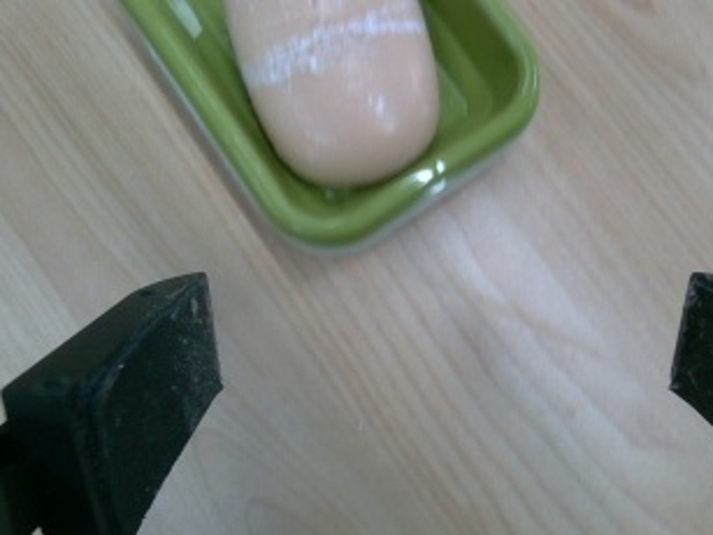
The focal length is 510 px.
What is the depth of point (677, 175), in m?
0.183
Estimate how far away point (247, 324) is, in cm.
17.1
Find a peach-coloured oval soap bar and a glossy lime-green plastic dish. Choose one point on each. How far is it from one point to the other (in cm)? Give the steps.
Peach-coloured oval soap bar: pixel (333, 54), depth ~ 14.0 cm
Glossy lime-green plastic dish: pixel (326, 217), depth ~ 14.3 cm
Gap across the image ~ 4.5 cm
Depth gap = 14.3 - 14.0 = 0.3 cm
Distance = sqrt(gap across the image**2 + depth gap**2) = sqrt(4.5**2 + 0.3**2) = 4.5 cm
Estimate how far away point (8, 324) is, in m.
0.166
